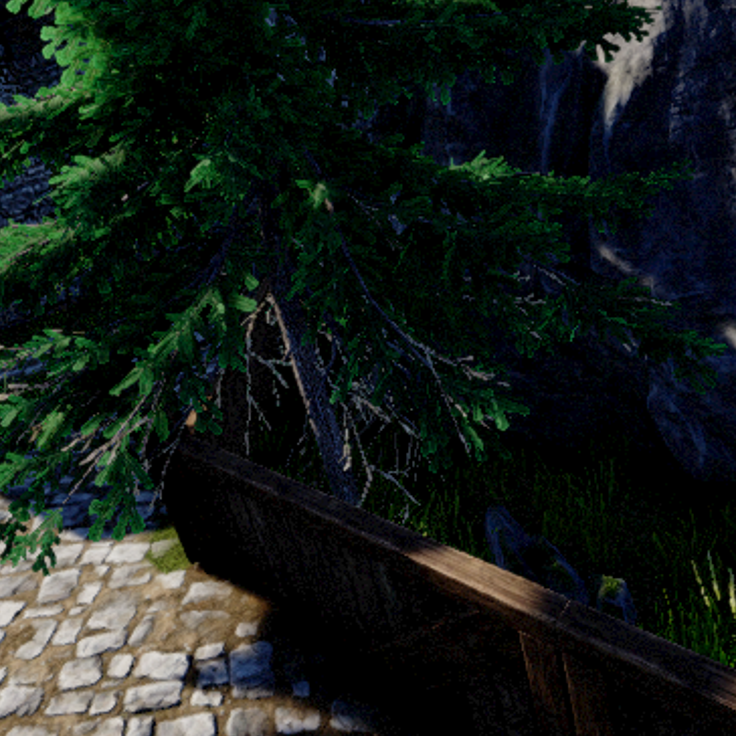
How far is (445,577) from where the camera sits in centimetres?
332

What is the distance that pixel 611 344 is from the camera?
7427 mm

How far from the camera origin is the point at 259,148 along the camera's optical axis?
2816mm

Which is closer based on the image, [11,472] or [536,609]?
[536,609]

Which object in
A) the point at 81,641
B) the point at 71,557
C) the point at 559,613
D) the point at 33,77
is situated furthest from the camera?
the point at 33,77

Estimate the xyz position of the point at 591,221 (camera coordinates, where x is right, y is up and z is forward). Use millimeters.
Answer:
(2133, 1481, 6492)

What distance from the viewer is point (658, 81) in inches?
238

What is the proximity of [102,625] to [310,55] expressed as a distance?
14.9ft

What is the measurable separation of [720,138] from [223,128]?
4.88 metres

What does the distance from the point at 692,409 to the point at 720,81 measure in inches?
120

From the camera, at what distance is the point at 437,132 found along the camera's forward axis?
8.44 meters

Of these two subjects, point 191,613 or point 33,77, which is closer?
point 191,613

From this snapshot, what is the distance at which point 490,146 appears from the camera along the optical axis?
26.6ft

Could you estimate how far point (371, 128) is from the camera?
33.0ft

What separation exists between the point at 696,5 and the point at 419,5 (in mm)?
3083

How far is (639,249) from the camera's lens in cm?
634

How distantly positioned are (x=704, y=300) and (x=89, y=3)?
18.6 feet

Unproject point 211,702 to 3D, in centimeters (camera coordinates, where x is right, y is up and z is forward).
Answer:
(-102, -205, 431)

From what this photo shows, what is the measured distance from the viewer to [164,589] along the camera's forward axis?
5194 millimetres

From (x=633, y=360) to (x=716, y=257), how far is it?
4.95ft

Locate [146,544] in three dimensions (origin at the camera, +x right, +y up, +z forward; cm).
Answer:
(-198, -151, 578)

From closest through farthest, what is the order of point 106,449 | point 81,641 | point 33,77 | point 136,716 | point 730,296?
point 106,449 < point 136,716 < point 81,641 < point 730,296 < point 33,77

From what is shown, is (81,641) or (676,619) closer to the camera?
(81,641)
